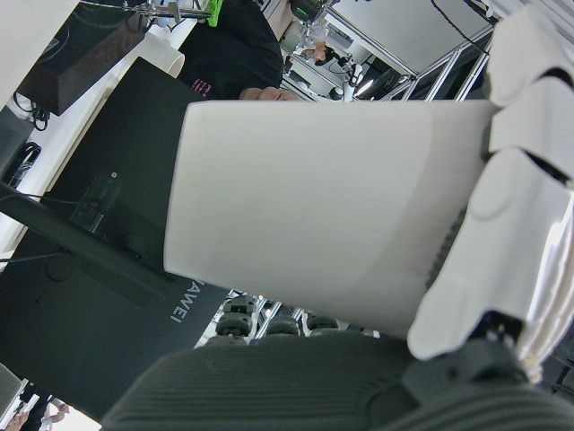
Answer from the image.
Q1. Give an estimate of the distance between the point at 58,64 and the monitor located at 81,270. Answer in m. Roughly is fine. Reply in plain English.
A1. Roughly 0.30 m in a straight line.

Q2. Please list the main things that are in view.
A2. In view are white robotic fingers, a plain white object, a black monitor, cables, metal framing and a person in dark clothing.

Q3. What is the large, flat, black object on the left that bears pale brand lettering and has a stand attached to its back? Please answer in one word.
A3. Monitor

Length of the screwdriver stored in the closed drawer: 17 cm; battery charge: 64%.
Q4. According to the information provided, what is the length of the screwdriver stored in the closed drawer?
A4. The screwdriver stored in the closed drawer is 17 cm long.

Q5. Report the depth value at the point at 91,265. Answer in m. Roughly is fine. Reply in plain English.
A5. I'd say 0.64 m.

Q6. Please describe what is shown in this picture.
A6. White robotic fingers are holding a plain white object in a cluttered indoor workspace, with the back of a black monitor and a person in dark clothing visible behind it.

